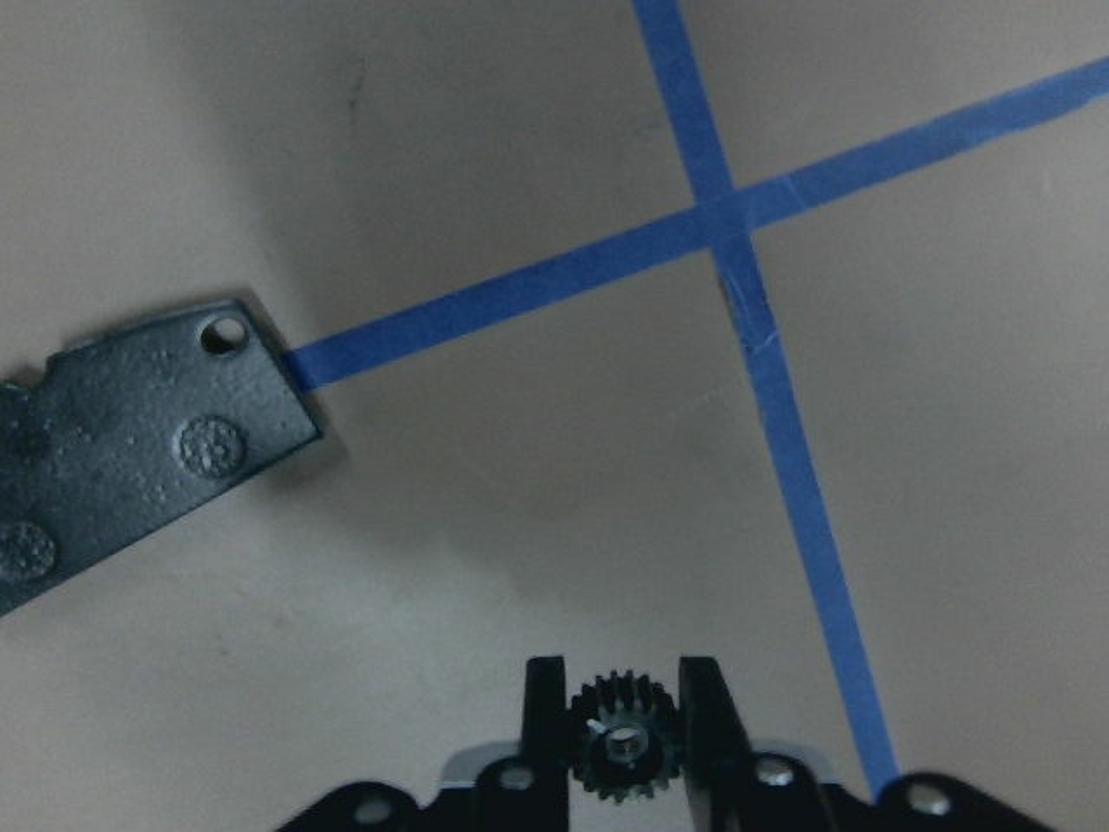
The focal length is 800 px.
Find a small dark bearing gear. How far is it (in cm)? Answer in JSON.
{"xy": [624, 763], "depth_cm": 15.6}
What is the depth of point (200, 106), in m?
0.163
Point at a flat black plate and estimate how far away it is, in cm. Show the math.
Position in the image: (139, 444)
Edges: (66, 349), (163, 525)
Span in the image = sqrt((163 - 66)^2 + (525 - 349)^2) = 201 px
True span: about 4.0 cm
Distance from the camera = focal length * true span / span in the image = 800 * 4.0 / 201 = 15.9 cm
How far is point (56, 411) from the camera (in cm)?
16.0
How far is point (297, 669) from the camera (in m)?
0.192
